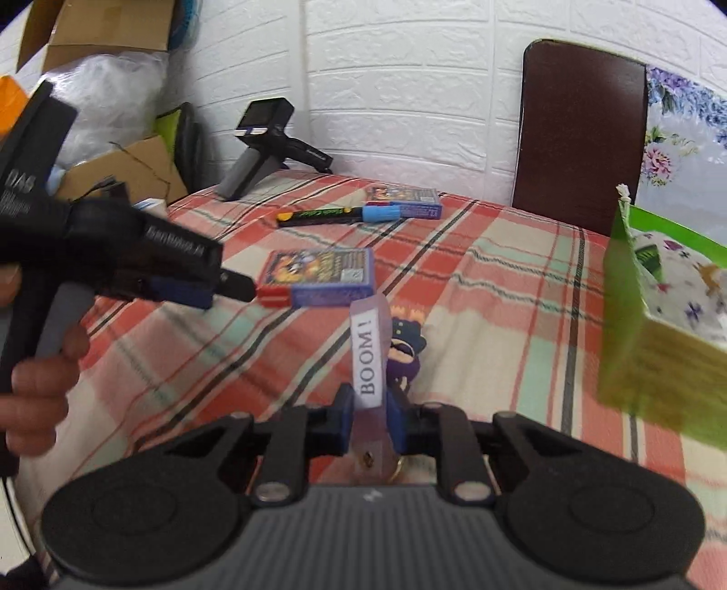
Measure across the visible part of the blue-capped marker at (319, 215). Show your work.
Actual size ≈ 13.6 cm
Opposite edges: (276, 218), (400, 212)
Size in the image = √((400 − 276)² + (218 − 212)²) = 124 px
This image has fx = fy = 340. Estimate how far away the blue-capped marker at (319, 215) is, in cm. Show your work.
Depth = focal length × actual size ÷ size in the image = 340 × 13.6 ÷ 124 = 37.3 cm
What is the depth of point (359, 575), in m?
0.037
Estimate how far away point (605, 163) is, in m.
0.323
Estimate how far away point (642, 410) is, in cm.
14.7
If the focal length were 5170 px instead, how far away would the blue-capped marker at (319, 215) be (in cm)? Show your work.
Depth = focal length × actual size ÷ size in the image = 5170 × 13.6 ÷ 124 = 567.0 cm
